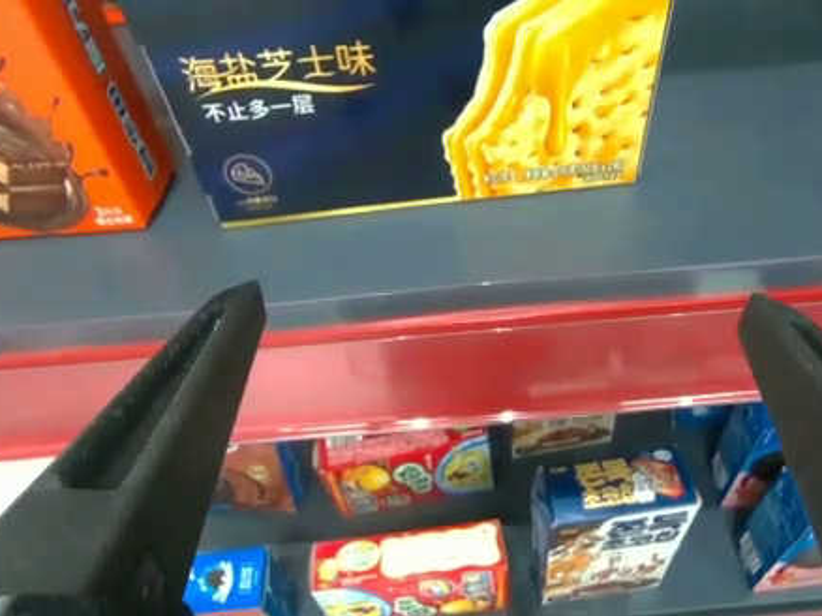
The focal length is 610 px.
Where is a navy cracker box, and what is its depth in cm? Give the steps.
Position in the image: (359, 106)
Opposite edges: (173, 113), (648, 113)
Size in pixels = 648 - 173 = 475 px
Actual size ~ 15.4 cm
Depth = focal length * actual size / size in pixels = 610 * 15.4 / 475 = 19.8 cm
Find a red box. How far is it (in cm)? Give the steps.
Position in the image: (421, 573)
Opposite edges: (311, 588), (505, 564)
Size in pixels = sqrt((505 - 311)**2 + (588 - 564)**2) = 195 px
Actual size ~ 14.2 cm
Depth = focal length * actual size / size in pixels = 610 * 14.2 / 195 = 44.4 cm
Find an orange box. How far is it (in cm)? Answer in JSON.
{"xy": [8, 143], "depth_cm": 20.0}
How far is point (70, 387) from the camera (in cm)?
20.1
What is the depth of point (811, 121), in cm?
24.4
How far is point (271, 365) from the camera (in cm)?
20.0
